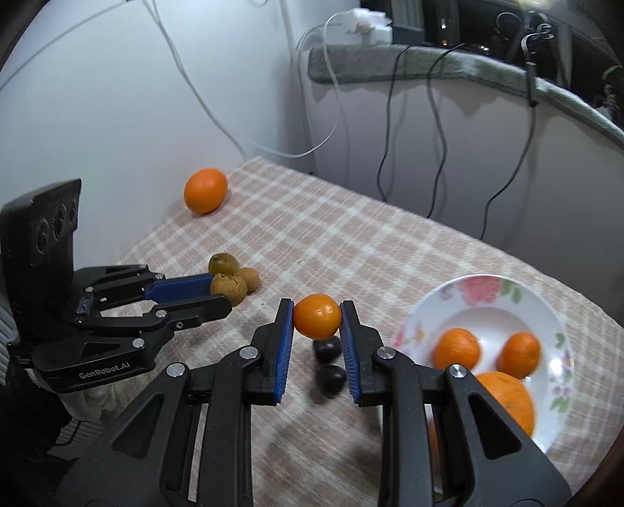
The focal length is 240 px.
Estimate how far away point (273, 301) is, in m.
0.226
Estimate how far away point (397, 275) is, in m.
0.225
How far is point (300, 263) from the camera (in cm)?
25.3
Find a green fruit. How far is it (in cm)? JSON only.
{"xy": [222, 263], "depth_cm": 23.7}
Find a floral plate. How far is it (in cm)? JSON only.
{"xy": [495, 307], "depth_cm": 16.0}
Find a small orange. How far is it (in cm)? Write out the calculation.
Location: (317, 317)
Edges: (317, 293), (317, 339)
Apparent span = 339 - 293 = 46 px
Physical span ≈ 2.2 cm
Depth = focal length * physical span / apparent span = 240 * 2.2 / 46 = 11.5 cm
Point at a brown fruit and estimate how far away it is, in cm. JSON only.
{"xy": [233, 288], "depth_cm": 15.8}
